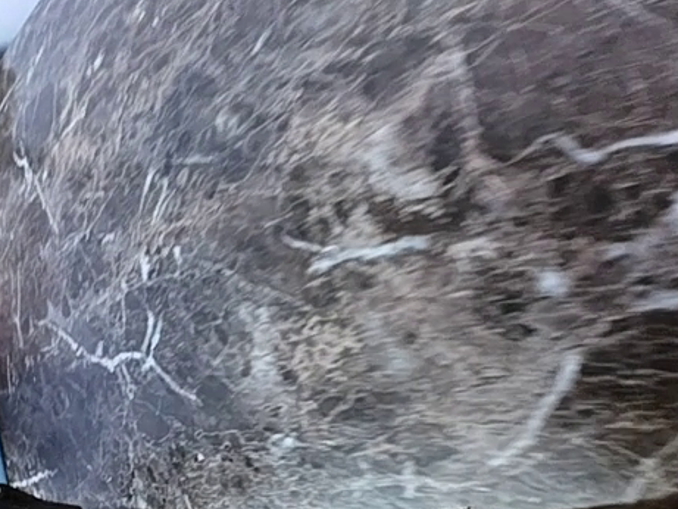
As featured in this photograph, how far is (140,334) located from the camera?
248mm

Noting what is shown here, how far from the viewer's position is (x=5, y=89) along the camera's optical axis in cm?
46.9

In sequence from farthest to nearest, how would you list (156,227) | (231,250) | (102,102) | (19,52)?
1. (19,52)
2. (102,102)
3. (156,227)
4. (231,250)

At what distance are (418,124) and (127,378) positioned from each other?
0.678 feet

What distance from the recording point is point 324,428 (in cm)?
17.2

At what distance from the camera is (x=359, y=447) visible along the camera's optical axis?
0.162 metres

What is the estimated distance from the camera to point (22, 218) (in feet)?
1.262

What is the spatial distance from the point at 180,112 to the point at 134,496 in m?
0.216

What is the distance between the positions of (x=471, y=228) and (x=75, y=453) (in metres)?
0.316

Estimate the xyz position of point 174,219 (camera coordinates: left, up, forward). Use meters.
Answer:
(0.078, 0.017, 0.232)

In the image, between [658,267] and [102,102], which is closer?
[658,267]

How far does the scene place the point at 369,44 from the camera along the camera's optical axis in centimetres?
16.7

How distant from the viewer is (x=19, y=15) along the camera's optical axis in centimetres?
47.5

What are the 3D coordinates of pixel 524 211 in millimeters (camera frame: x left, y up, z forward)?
(-51, 12, 133)

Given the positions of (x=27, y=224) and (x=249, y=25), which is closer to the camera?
(x=249, y=25)

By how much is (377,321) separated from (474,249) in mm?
40

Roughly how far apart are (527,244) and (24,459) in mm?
478

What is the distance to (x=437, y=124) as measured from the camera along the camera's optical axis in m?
0.150

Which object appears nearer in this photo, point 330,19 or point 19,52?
point 330,19

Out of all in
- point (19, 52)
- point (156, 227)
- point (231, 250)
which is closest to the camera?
point (231, 250)

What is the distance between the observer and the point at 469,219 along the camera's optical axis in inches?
5.64

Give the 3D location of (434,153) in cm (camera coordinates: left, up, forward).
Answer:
(-2.9, 3.1, 15.1)

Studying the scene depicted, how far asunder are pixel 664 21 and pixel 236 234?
0.563 feet
